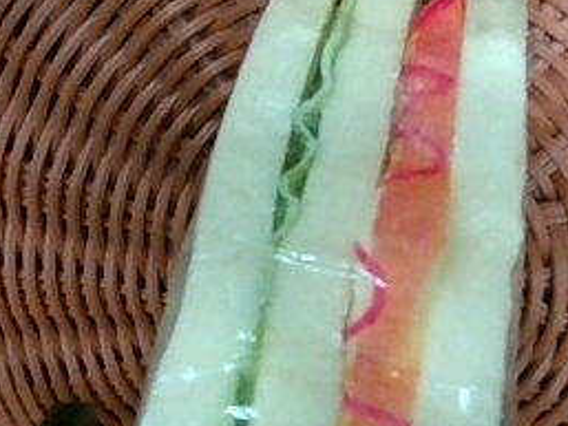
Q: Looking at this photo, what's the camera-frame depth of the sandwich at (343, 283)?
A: About 12.8 centimetres
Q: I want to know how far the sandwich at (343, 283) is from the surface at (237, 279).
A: About 1.7 centimetres
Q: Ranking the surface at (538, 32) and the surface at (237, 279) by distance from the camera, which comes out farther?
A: The surface at (538, 32)
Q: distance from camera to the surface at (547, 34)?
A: About 17.3 centimetres
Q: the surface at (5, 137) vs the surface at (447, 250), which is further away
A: The surface at (5, 137)
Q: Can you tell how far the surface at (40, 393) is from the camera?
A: About 21.4 centimetres
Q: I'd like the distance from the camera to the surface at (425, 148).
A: About 13.7 centimetres
